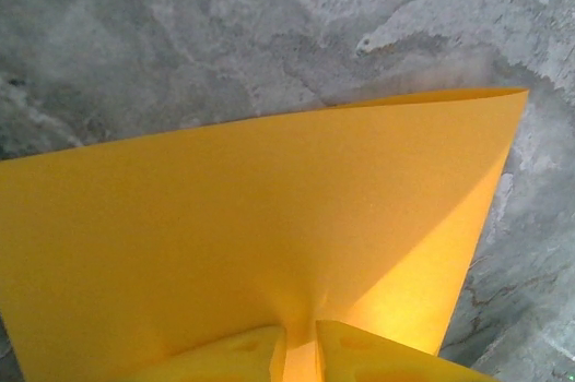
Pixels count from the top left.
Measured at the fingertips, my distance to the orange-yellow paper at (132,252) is 5 centimeters.
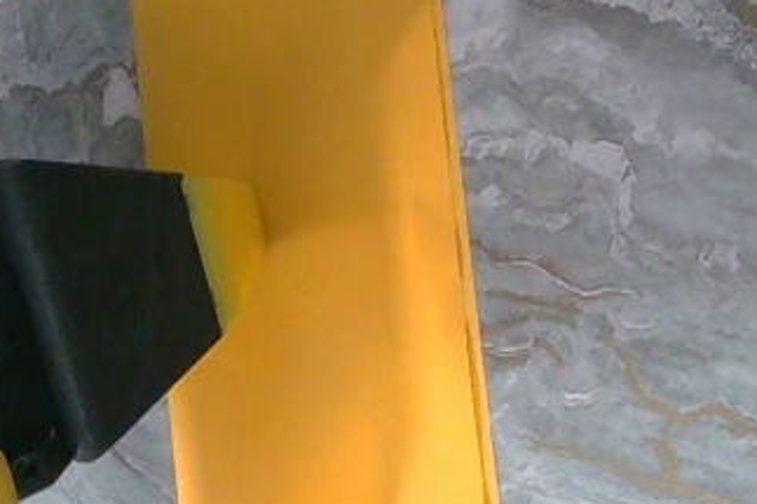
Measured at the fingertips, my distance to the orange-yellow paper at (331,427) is 14 centimeters.
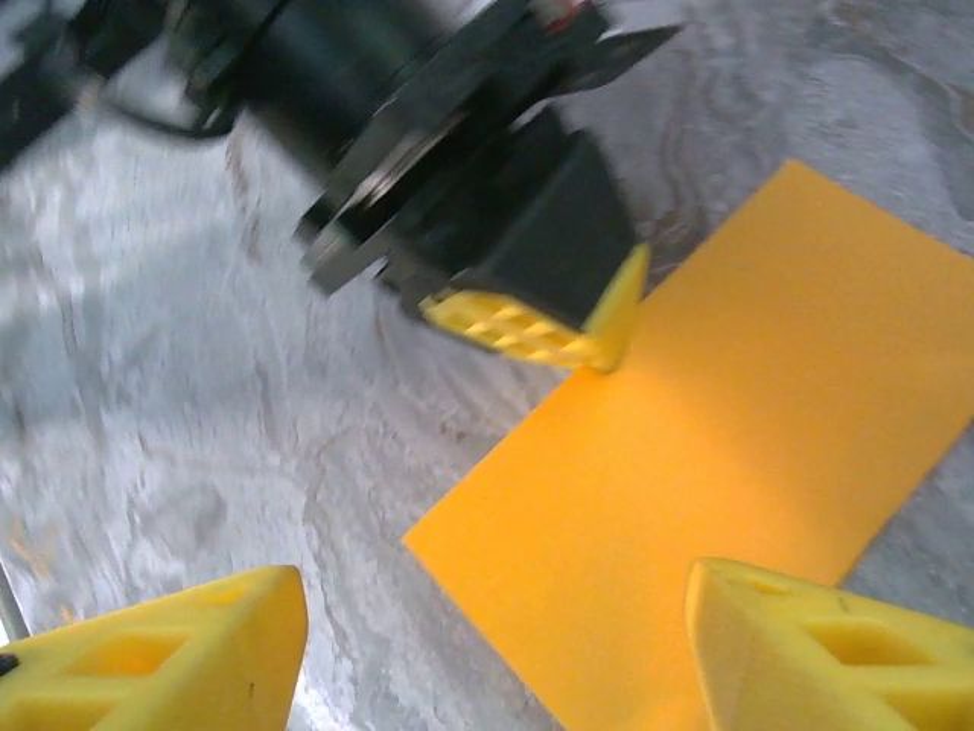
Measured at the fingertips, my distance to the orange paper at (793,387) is 15 centimeters.
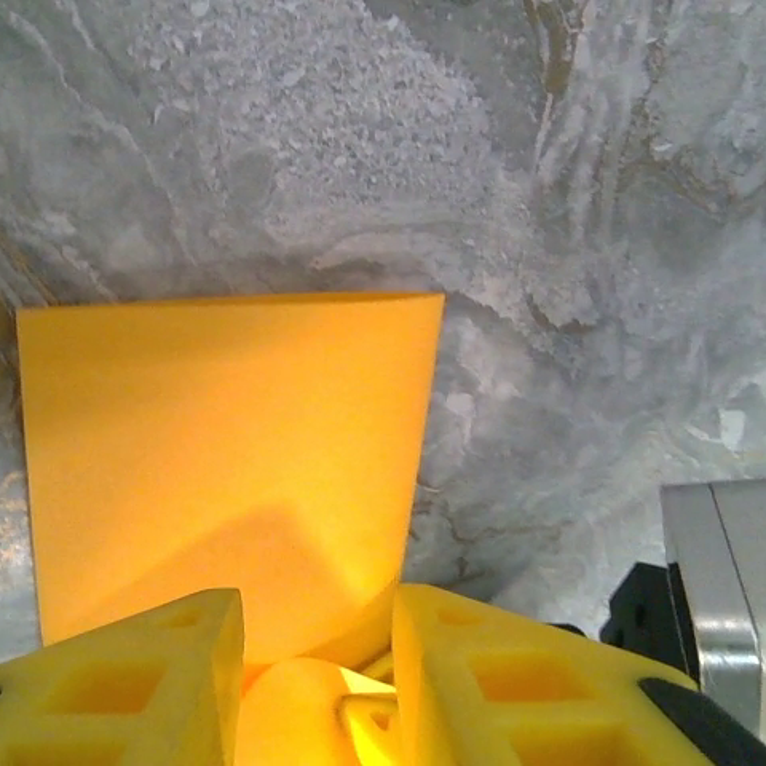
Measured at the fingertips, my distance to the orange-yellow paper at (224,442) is 5 centimeters.
